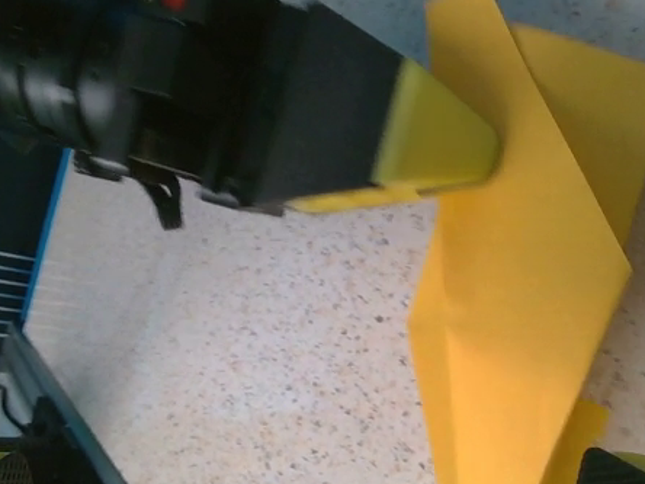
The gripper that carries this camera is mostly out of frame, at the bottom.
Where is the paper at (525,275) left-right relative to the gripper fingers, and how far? right: 64 mm
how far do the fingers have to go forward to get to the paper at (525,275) approx. 79 mm
